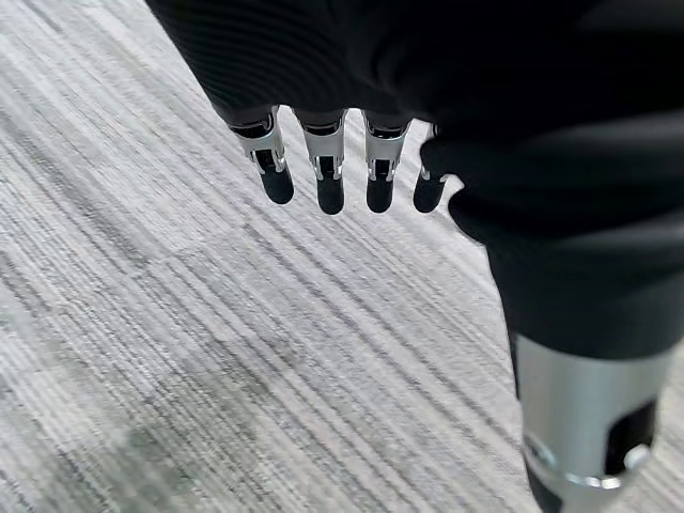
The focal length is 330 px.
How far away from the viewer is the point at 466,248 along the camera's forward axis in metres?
0.644

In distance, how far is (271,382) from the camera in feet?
0.999

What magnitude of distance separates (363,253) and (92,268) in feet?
1.040

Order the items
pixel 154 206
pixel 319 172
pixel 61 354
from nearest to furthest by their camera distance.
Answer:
pixel 319 172 < pixel 61 354 < pixel 154 206

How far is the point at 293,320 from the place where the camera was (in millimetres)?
360

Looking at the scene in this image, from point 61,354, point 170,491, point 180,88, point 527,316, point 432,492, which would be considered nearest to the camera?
point 527,316

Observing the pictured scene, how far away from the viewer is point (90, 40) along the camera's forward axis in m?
0.514

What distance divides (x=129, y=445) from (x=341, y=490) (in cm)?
16.1

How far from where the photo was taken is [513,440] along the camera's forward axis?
1.285 ft

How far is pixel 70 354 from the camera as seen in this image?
245 millimetres

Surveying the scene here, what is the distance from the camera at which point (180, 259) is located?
0.342 meters

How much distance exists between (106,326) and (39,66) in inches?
16.04

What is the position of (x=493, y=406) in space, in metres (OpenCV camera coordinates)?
(0.176, 0.161, 0.412)

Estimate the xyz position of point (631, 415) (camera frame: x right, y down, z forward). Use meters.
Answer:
(0.053, 0.026, 0.062)

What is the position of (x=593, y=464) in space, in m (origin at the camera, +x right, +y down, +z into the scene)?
(0.049, 0.038, 0.068)

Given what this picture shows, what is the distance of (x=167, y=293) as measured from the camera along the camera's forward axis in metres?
0.311

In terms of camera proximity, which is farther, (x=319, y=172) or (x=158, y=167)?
(x=158, y=167)

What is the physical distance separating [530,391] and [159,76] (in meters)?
0.675

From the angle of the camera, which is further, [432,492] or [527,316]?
[432,492]

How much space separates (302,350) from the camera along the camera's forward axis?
0.341m

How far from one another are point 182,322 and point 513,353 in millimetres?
295

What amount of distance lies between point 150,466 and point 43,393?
0.284ft

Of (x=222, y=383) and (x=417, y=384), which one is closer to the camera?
(x=222, y=383)
